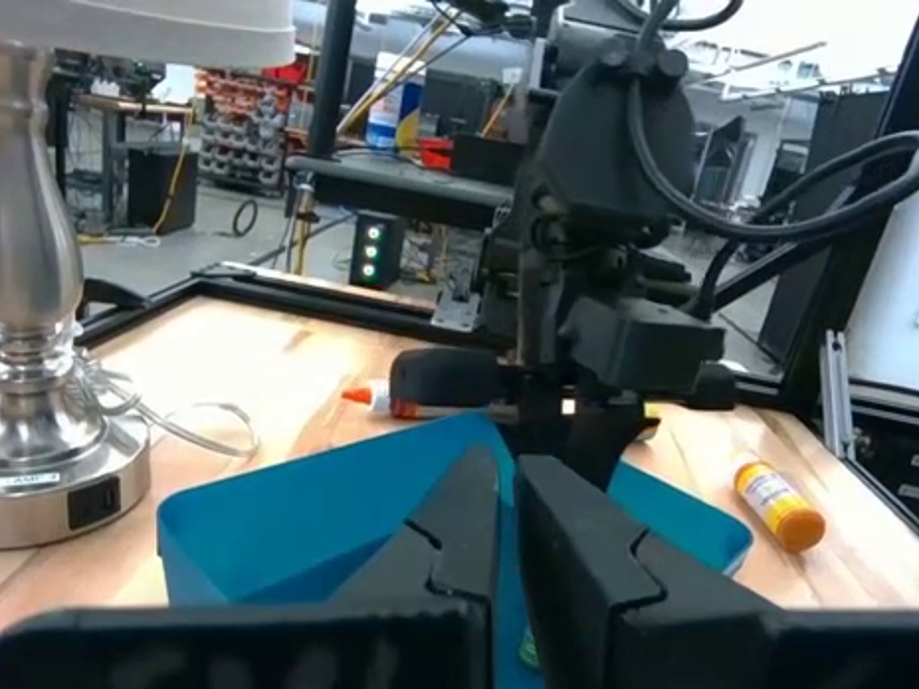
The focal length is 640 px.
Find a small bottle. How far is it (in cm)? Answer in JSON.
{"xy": [791, 517], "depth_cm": 50.9}
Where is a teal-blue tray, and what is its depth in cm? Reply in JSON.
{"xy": [276, 531], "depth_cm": 33.0}
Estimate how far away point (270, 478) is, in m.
0.334
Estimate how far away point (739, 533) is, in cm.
35.9
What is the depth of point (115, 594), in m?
0.350
